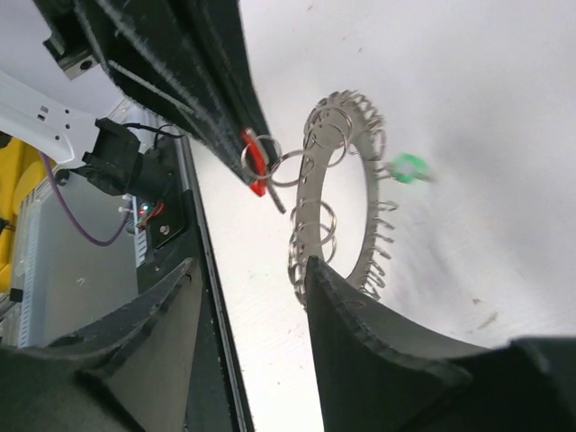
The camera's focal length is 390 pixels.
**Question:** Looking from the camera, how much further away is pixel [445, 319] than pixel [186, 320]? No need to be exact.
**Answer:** Just about 20 centimeters.

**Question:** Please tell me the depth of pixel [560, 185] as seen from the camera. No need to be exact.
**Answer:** The depth is 30 centimeters.

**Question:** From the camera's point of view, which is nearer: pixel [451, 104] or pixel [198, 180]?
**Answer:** The nearer one is pixel [451, 104].

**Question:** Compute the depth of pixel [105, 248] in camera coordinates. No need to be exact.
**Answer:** About 64 centimeters from the camera.

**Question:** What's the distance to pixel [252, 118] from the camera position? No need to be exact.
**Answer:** The camera is 16 centimeters from pixel [252, 118].

